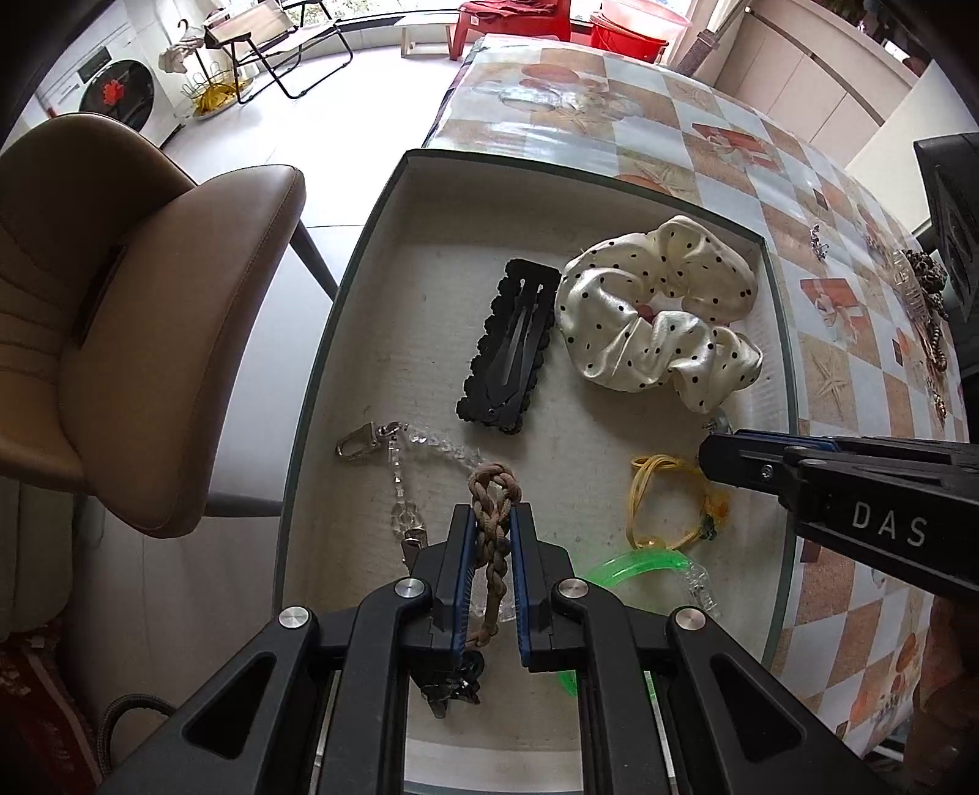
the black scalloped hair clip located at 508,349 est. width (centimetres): 2.8
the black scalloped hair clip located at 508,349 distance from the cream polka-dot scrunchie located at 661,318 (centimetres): 6.7
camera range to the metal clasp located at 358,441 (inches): 6.0
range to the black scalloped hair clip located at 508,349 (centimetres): 16.1
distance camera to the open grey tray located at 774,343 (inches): 6.1
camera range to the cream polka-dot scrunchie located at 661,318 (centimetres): 14.4
